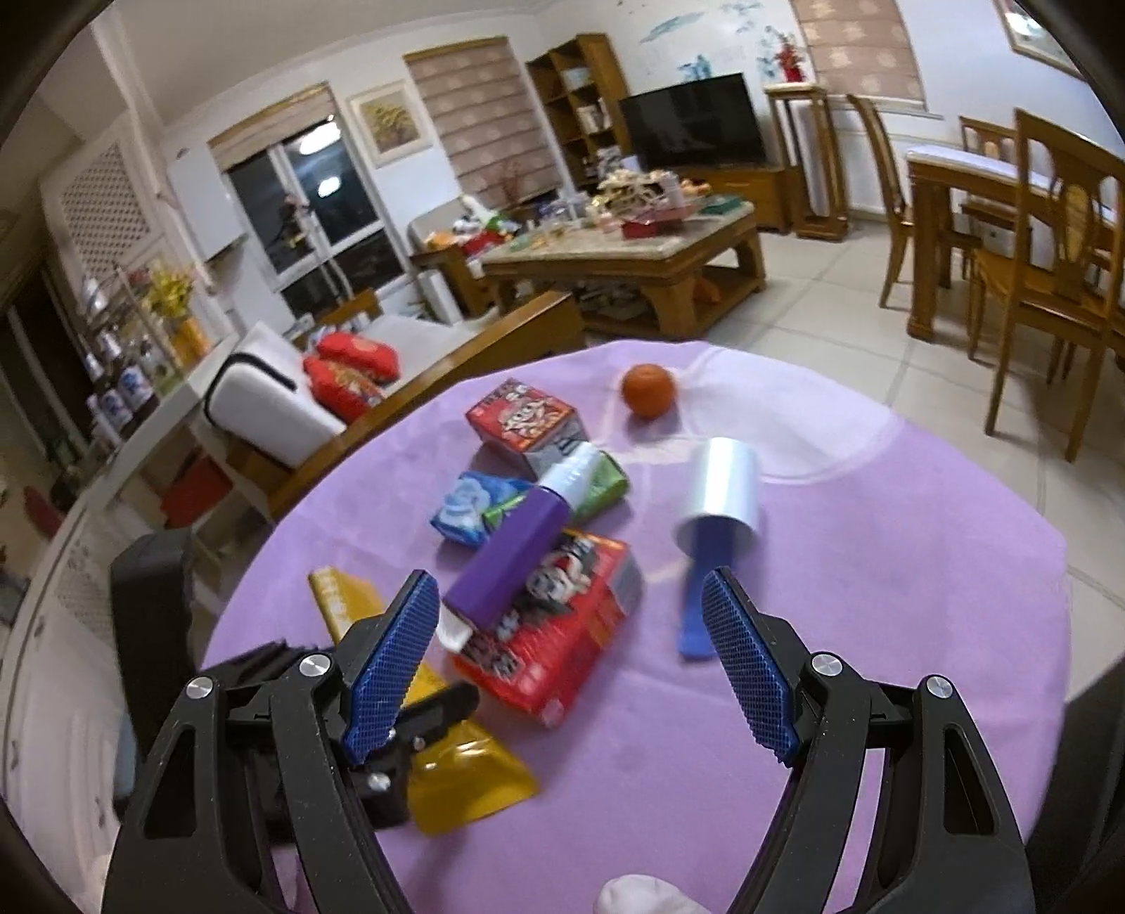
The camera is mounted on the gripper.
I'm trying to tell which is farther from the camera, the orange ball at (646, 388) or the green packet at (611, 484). The orange ball
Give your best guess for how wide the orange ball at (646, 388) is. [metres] Approximately 0.036 m
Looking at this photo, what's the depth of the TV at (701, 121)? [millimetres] Approximately 2369 mm
